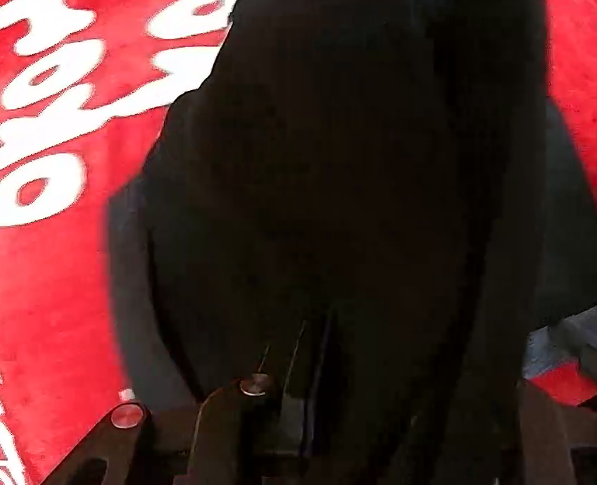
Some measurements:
What's the as-the-crow-flies distance from the surface at (10, 116) to the surface at (23, 181)?
a) 8 inches b) 2 inches c) 4 inches
c
From where this photo was taken, how far away is the surface at (493, 366)?
a) 3 inches b) 2 inches
a
So how far away from us is the surface at (136, 48) in this picture?
a) 14 inches b) 26 inches
a
What's the depth to the surface at (567, 12)?
a) 12 inches b) 26 inches
a
Depth-wise, the surface at (10, 116) or the surface at (44, 370): which comes first?
a) the surface at (44, 370) b) the surface at (10, 116)
a
I want to know how far the surface at (89, 44) is from the camera.
a) 69 inches b) 15 inches c) 151 inches d) 32 inches
b
Distance of the surface at (493, 366) relative to the surface at (136, 48)?
a) 15 inches b) 8 inches
a
How long would a straight line from the surface at (44, 370) to the surface at (89, 44) be?
a) 7 inches b) 20 inches c) 12 inches
c
